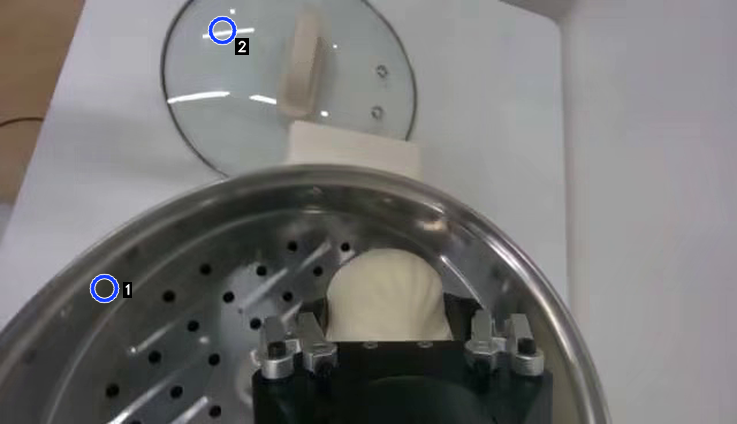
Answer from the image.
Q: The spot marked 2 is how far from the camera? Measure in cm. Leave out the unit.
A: 43.1
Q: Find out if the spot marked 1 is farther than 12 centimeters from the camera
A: Yes
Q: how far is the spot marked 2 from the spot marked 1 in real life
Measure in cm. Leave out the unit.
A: 35.1
